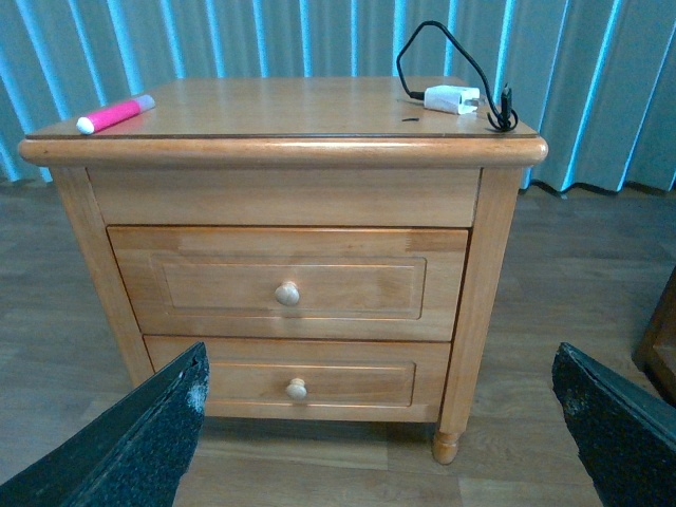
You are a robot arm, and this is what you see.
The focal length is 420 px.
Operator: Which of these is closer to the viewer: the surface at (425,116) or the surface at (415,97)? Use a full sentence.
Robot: Between the surface at (415,97) and the surface at (425,116), the nearer to the camera turns out to be the surface at (425,116).
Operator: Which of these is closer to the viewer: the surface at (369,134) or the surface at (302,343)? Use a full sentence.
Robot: Between the surface at (302,343) and the surface at (369,134), the nearer to the camera turns out to be the surface at (369,134).
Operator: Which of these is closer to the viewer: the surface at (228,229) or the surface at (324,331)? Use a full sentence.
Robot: Between the surface at (324,331) and the surface at (228,229), the nearer to the camera turns out to be the surface at (228,229).
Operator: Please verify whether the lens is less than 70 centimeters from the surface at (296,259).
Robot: yes
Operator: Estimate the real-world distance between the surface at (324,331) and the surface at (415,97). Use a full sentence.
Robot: The vector from the surface at (324,331) to the surface at (415,97) has a length of 30 centimeters.
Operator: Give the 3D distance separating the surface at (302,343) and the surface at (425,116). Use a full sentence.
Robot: The segment joining the surface at (302,343) and the surface at (425,116) has a length of 29 centimeters.
